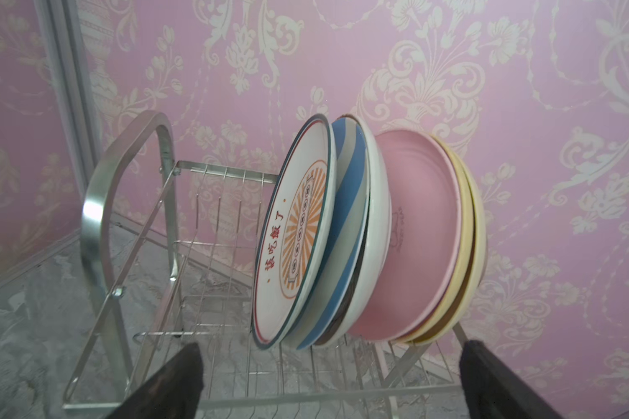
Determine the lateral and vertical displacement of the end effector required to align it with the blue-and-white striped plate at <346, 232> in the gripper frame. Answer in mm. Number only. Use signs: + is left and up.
[-13, -21]

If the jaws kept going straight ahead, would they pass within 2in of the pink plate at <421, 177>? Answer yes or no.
no

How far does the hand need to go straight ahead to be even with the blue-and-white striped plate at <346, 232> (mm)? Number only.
101

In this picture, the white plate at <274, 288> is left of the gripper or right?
left

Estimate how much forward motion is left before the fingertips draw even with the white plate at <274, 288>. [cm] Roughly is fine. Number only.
16

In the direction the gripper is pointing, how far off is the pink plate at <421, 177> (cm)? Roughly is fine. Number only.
19

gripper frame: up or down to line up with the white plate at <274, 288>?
down

